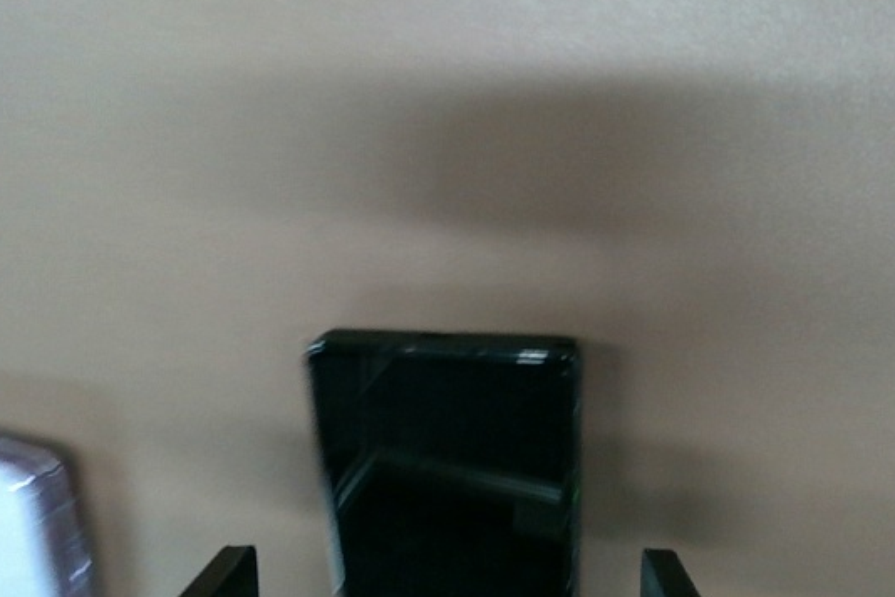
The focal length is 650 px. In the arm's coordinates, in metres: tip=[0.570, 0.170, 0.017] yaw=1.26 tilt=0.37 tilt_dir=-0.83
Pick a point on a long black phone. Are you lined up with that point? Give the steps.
Long black phone: at (450, 510)
Going straight down, the gripper lands at: (459, 534)
Gap right in the picture ≈ -0.002 m
Gap up in the picture ≈ 0.008 m
Picture right, in the arm's axes = (cos(yaw), sin(yaw)) = (cos(1.26), sin(1.26)) = (0.306, 0.952)
Picture up, in the arm's axes = (-sin(yaw), cos(yaw)) = (-0.952, 0.306)
Move = gap right × picture right + gap up × picture up = -0.002 × (0.306, 0.952) + 0.008 × (-0.952, 0.306) = (-0.008, 0.001) m
Goal = tip + move = (0.570, 0.170) + (-0.008, 0.001) = (0.562, 0.171) m
Distance to move = √((-0.008)² + 0.001²) = 0.008 m
Lined up (within 0.02 m)? 0.008 < 0.02, so yes
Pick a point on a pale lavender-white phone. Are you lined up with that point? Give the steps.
Pale lavender-white phone: at (14, 537)
Going straight down, the gripper lands at: (459, 534)
Gap right in the picture ≈ -0.150 m
Gap up in the picture ≈ -0.024 m
Picture right, in the arm's axes = (cos(yaw), sin(yaw)) = (cos(1.26), sin(1.26)) = (0.306, 0.952)
Picture up, in the arm's axes = (-sin(yaw), cos(yaw)) = (-0.952, 0.306)
Move = gap right × picture right + gap up × picture up = -0.150 × (0.306, 0.952) + (-0.024) × (-0.952, 0.306) = (-0.023, -0.150) m
Goal = tip + move = (0.570, 0.170) + (-0.023, -0.150) = (0.547, 0.020) m
Distance to move = √((-0.023)² + (-0.150)²) = 0.152 m
Lined up (within 0.02 m)? 0.152 ≥ 0.02, so no
